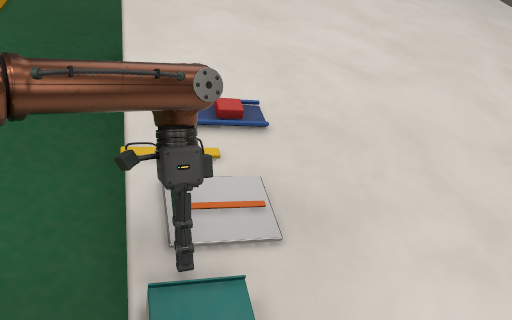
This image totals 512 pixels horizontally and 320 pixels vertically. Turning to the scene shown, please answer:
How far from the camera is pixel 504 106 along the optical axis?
5.083ft

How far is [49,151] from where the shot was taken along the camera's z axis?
1.96 metres

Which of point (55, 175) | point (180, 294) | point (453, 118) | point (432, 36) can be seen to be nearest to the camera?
point (180, 294)

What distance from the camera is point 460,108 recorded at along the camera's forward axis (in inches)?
57.20

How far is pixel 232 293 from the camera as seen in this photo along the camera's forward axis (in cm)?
63.2

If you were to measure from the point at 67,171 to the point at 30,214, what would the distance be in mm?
279

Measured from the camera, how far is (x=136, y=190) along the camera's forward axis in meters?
0.83

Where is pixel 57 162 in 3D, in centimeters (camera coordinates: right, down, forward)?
(-91.5, 1.2, 191.5)

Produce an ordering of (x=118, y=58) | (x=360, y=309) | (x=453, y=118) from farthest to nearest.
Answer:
(x=118, y=58), (x=453, y=118), (x=360, y=309)

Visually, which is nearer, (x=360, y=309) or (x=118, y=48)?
(x=360, y=309)

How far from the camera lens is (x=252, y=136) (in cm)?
105.8

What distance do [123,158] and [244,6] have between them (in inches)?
53.11

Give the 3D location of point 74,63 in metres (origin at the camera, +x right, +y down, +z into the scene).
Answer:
(-0.201, -0.107, 0.460)

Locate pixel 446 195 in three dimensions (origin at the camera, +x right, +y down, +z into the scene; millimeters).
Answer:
(479, 89, 1045)

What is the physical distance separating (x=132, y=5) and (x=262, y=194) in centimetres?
101.1

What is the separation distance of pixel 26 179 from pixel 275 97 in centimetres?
122.5

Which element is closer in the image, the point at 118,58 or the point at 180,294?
the point at 180,294

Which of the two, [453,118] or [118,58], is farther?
[118,58]

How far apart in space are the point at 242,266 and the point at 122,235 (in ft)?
3.54

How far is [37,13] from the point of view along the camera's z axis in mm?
2979

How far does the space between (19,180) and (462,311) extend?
5.708ft

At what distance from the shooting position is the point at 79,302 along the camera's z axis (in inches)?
56.52

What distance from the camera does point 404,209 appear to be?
967 millimetres
